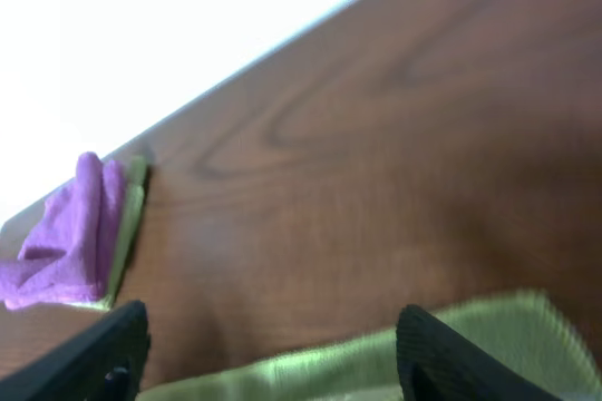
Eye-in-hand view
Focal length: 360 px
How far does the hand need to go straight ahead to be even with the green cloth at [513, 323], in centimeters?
4.3 centimeters forward.
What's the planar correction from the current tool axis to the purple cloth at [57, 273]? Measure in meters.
You'd move 0.197 meters left and 0.128 meters down.
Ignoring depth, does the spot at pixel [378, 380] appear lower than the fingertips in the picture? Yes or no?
Yes.
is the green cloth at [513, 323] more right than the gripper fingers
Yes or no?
yes
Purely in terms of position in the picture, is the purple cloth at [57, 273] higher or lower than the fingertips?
In the picture, the purple cloth at [57, 273] appears higher than the fingertips.
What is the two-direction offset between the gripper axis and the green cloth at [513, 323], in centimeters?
The gripper should go 10.1 centimeters right and 3.8 centimeters down.
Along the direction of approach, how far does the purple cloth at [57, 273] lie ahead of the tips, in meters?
0.198 meters along the approach axis.
